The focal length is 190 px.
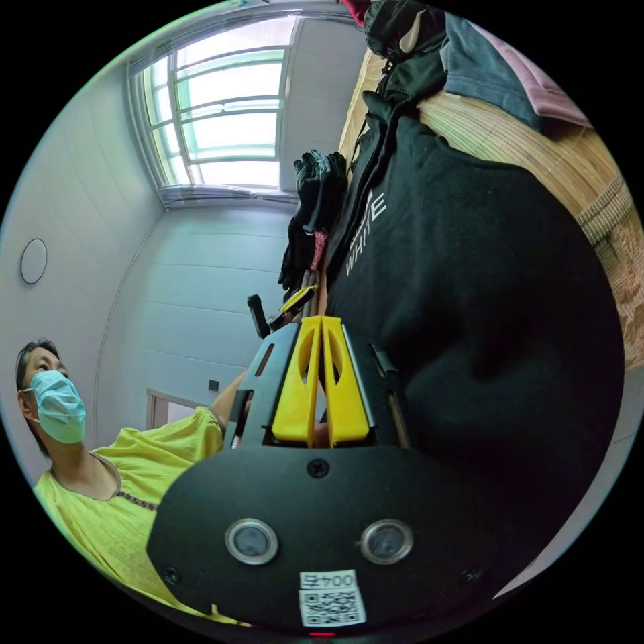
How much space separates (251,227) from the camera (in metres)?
2.903

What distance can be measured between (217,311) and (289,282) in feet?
4.962

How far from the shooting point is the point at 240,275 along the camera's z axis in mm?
2633

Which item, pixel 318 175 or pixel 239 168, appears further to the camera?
pixel 239 168

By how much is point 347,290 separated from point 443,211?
388 mm

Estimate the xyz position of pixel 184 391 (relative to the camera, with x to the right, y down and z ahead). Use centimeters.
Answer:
(-192.4, 87.1, 209.2)

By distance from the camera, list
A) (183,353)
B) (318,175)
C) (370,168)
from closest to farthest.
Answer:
(370,168) < (318,175) < (183,353)

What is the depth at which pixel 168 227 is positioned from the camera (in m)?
2.708

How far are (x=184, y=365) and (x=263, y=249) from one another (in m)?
2.157

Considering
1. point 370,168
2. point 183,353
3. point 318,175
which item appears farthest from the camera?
point 183,353

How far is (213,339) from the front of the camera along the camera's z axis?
7.639 feet

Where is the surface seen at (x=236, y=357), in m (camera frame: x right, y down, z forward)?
(-1.144, 0.388, 2.309)

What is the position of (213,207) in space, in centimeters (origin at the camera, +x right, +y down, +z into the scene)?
(-220.0, -242.1, 293.7)

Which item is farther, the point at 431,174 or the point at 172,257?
the point at 172,257

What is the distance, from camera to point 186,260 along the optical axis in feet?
8.484

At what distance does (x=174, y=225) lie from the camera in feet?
8.990

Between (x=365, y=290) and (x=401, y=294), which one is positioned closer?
(x=401, y=294)

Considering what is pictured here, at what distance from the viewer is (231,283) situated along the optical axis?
101.62 inches

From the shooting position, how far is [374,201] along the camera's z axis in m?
0.348

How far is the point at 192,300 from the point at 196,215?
1.958 m

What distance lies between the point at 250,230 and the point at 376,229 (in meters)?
3.278

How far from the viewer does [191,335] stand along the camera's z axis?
229.8 cm

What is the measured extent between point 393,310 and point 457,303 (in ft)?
0.363
